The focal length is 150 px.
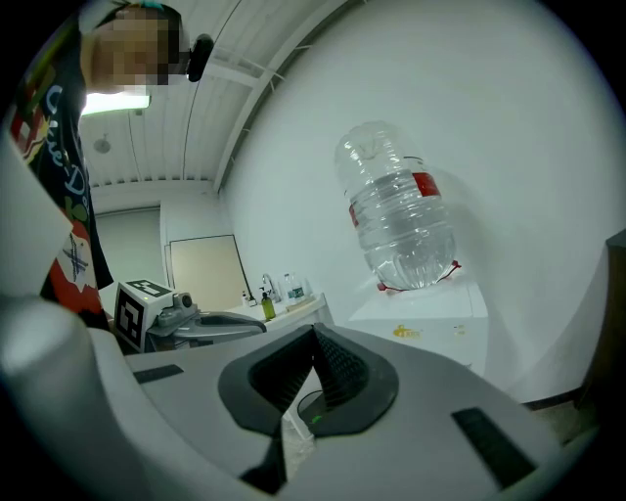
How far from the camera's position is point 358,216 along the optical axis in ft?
1.223

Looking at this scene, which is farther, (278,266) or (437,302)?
(278,266)

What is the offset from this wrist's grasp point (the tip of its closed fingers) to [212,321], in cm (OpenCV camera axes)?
(-14.4, 5.4, 7.6)

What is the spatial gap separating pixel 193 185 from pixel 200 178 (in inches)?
6.68

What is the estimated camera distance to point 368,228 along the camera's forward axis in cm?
36.2

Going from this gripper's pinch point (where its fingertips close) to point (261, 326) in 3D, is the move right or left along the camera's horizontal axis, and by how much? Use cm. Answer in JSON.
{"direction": "left", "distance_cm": 6.1}

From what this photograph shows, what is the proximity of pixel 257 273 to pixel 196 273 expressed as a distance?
88.3 cm

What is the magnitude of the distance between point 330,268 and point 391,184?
0.622 m

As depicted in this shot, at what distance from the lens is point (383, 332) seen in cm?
28.7

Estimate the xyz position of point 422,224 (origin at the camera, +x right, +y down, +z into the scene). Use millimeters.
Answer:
(232, -54, 275)

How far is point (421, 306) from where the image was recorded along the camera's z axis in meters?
0.262

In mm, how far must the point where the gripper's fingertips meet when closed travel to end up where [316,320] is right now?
857

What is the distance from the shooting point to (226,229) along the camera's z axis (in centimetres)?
214.2

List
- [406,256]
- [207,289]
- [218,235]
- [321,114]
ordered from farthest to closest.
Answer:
[218,235] → [207,289] → [321,114] → [406,256]

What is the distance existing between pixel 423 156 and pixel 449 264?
45.4 cm

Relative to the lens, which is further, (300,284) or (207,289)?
(207,289)

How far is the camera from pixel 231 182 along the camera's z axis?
6.486 ft

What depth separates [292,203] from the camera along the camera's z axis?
3.333ft

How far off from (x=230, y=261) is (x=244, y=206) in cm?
80.7

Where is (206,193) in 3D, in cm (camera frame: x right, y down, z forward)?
(-183.8, -97.1, 212.7)

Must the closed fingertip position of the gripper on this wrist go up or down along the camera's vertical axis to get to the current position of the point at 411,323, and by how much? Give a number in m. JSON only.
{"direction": "down", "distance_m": 0.092}

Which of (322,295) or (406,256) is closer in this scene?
(406,256)

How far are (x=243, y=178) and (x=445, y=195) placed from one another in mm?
1947

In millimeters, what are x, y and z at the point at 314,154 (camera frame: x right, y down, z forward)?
(3, -593, 824)

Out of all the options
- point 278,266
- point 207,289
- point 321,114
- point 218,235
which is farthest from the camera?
point 218,235

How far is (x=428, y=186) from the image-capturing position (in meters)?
0.271

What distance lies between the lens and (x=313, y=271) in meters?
0.952
